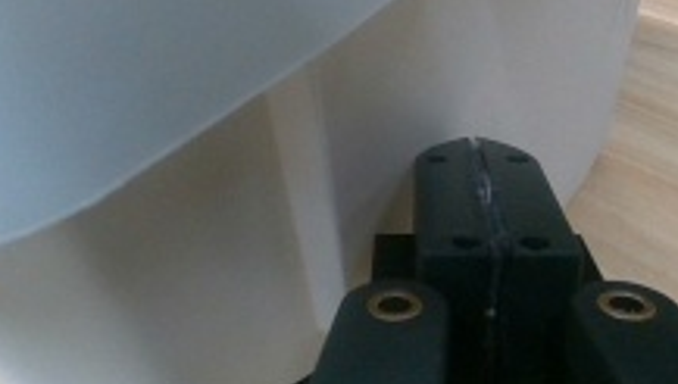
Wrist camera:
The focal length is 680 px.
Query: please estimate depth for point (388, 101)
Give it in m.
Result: About 0.090 m from the camera.
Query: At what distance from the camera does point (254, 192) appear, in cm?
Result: Point (254, 192) sits about 8.0 cm away.
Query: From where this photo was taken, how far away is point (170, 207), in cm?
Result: About 7.2 cm.
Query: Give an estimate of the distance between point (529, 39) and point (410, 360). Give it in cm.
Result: About 7.3 cm apart.
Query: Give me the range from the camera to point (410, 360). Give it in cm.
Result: Its depth is about 6.5 cm.
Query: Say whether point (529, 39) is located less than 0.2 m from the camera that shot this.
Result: yes
